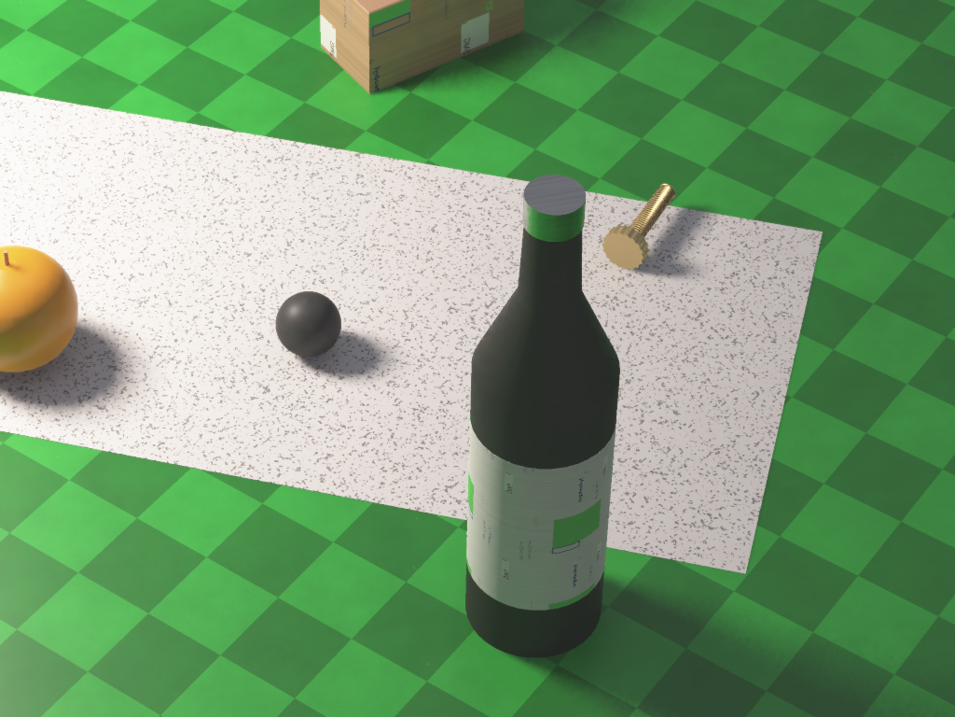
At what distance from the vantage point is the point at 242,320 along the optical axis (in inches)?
65.38

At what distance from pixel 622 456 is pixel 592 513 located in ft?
0.586

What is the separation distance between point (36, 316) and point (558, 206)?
0.422 metres

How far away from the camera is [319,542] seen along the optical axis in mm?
1530

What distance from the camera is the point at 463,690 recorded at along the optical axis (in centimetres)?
145.6

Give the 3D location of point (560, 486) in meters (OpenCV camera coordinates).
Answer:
(0.042, 0.066, 1.379)

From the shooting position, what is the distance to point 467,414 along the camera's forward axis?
63.21 inches

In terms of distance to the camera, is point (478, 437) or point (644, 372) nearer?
point (478, 437)

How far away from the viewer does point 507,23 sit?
73.30 inches

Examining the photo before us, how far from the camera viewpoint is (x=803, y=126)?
1808 millimetres

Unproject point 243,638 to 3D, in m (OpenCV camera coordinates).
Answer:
(-0.129, 0.154, 1.479)

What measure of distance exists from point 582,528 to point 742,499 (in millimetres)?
180

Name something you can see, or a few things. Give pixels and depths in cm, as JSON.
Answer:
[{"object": "bolt", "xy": [631, 238], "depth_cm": 168.1}, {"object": "bottle", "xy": [541, 443], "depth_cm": 135.6}]

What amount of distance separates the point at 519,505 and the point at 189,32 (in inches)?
23.97

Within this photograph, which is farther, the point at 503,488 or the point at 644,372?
the point at 644,372

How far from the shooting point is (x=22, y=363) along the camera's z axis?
1594mm

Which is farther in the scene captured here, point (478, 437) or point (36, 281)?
point (36, 281)

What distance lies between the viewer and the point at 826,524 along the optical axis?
1.548 m
